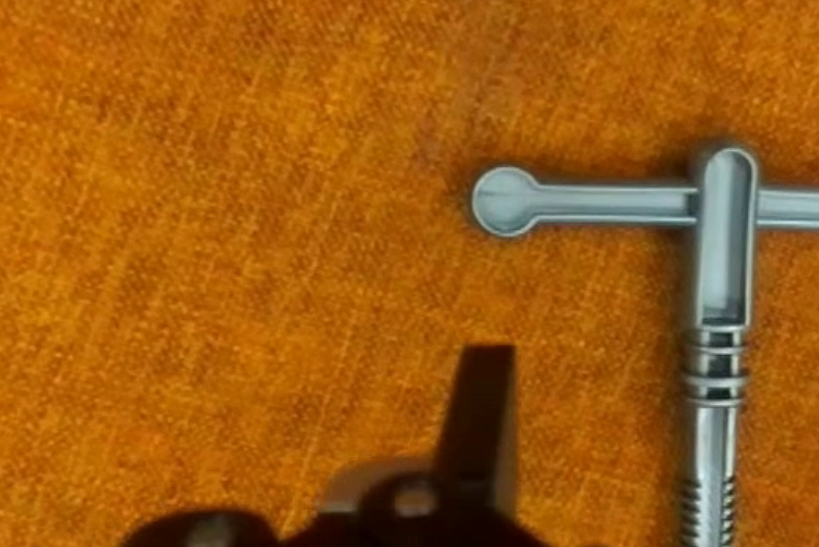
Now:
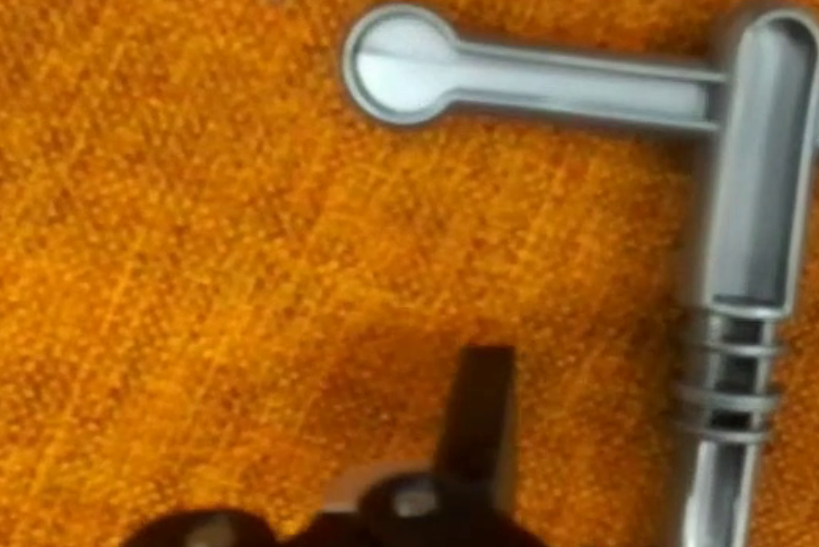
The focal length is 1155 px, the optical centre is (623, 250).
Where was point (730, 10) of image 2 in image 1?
[697, 146]
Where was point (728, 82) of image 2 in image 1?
[700, 193]
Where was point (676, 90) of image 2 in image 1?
[669, 200]
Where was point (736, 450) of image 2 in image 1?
[723, 410]
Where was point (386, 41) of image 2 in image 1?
[494, 188]
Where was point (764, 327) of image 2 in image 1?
[734, 336]
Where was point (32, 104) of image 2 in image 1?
[285, 243]
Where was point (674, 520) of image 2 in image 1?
[689, 459]
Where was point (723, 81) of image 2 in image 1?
[697, 192]
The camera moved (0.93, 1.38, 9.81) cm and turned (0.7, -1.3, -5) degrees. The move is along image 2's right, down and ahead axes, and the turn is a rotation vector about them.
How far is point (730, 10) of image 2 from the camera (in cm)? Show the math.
Same point in image 1: (697, 146)
Lens distortion: small
Corrected for the turn = (697, 146) rotated by (-0.7, 1.3, 5) degrees = (731, 168)
Shift in y = 168 - 10 = 158 px
Pixels from centre = 168 - 250 = -82 px
Depth = (focal length * move down - pixels from centre * move ahead) / shift = (1155 * 1.38 - (-82) * 9.81) / 158 = (1593.9 - (-804.42)) / 158 = 2398.32 / 158 = 15.2 cm
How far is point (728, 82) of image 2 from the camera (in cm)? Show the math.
Same point in image 1: (700, 193)
Lens distortion: small
Corrected for the turn = (700, 193) rotated by (-0.7, 1.3, 5) degrees = (730, 215)
Shift in y = 215 - 82 = 133 px
Pixels from centre = 215 - 250 = -35 px
Depth = (focal length * move down - pixels from centre * move ahead) / shift = (1155 * 1.38 - (-35) * 9.81) / 133 = (1593.9 - (-343.35)) / 133 = 1937.25 / 133 = 14.6 cm
